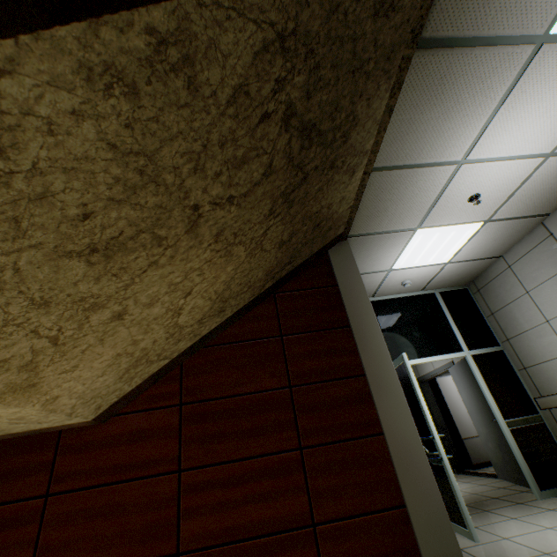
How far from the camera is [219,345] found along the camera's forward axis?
283 centimetres

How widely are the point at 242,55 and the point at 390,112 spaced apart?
151 cm

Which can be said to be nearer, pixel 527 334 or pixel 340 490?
pixel 340 490

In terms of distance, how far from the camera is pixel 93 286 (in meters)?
1.41

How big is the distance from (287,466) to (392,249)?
3.05 meters

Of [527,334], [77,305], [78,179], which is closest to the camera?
[78,179]

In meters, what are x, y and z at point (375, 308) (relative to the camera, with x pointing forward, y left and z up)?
(5.29, -1.81, -0.57)

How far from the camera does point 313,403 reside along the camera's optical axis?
101 inches

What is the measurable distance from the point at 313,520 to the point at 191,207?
2421 mm

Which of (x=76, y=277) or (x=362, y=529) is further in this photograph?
(x=362, y=529)

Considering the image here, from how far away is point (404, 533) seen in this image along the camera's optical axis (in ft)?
6.95

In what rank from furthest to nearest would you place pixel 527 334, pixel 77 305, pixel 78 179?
pixel 527 334 > pixel 77 305 > pixel 78 179

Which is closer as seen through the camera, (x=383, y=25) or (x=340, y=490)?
(x=383, y=25)

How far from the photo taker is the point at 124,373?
2.14 m

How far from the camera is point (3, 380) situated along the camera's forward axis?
1.40m

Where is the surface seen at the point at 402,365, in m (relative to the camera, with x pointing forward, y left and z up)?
(3.98, -1.74, -1.23)

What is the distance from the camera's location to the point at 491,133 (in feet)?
8.59

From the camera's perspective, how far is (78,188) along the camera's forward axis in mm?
1057

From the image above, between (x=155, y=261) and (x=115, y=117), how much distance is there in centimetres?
77

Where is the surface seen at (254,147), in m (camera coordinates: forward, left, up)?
(1.52, 0.13, 0.70)

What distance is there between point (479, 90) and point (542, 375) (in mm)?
4386

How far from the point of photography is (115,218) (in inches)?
48.7

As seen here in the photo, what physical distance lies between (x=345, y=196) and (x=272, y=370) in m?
1.83
